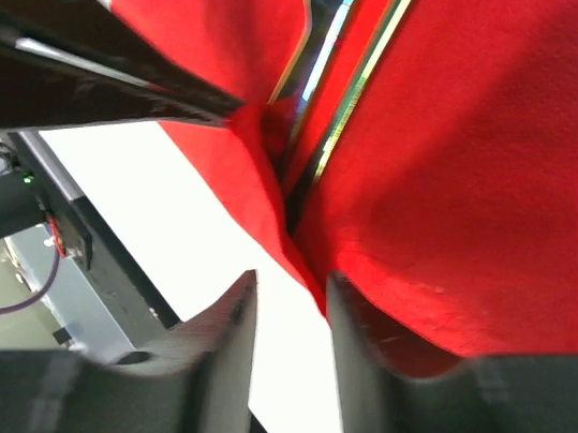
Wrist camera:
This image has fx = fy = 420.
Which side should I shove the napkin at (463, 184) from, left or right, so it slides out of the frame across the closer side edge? left
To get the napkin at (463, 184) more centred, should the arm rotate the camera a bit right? yes
